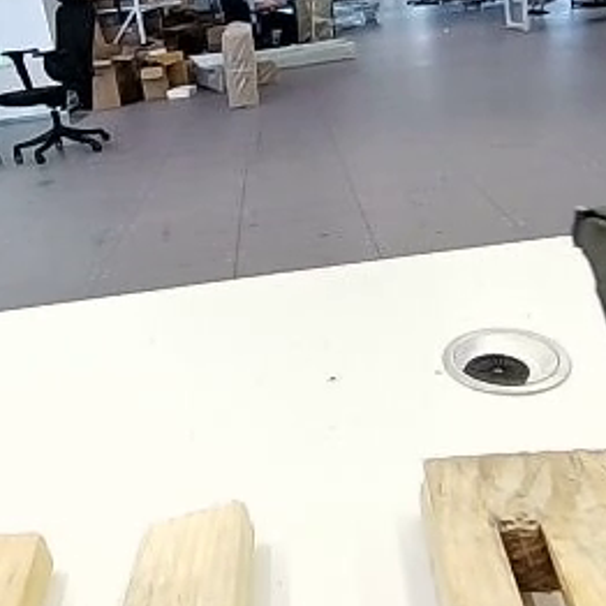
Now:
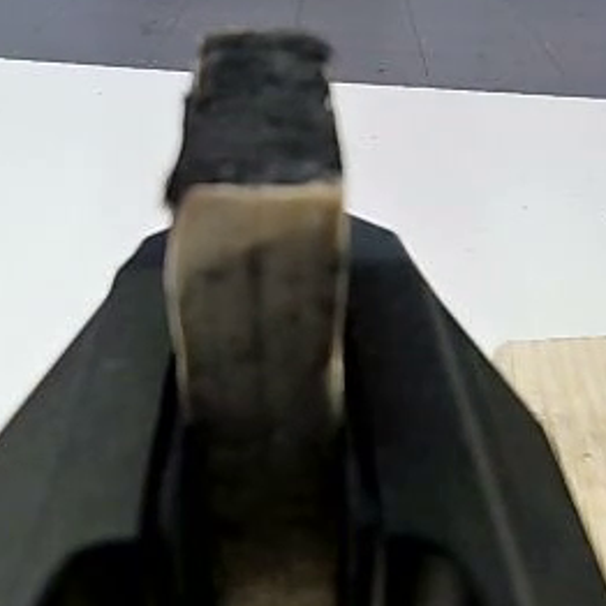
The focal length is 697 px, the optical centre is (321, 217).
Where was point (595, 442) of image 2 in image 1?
[175, 604]
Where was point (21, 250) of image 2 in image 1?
out of view
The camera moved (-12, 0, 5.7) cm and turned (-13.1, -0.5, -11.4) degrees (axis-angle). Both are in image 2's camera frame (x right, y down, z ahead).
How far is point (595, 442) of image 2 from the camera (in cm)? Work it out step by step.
Match in image 1: (175, 604)
Lens distortion: small
With the camera's turn undone = (175, 604) rotated by (13.1, 0.5, 11.4) degrees = (141, 385)
Disparity in x = 141 − 595 = -454 px
Pixels from centre = 141 − 321 = -180 px
Depth = (focal length × move right − pixels from centre × move ahead) ÷ disparity = (697 × (-12) − (-180) × 5.7) ÷ (-454) = (-8364 − (-1026)) ÷ (-454) = -7338 ÷ (-454) = 16.2 cm
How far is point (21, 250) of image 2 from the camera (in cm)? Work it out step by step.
Match in image 1: out of view, so can't triangulate
Depth ≈ 24.8 cm
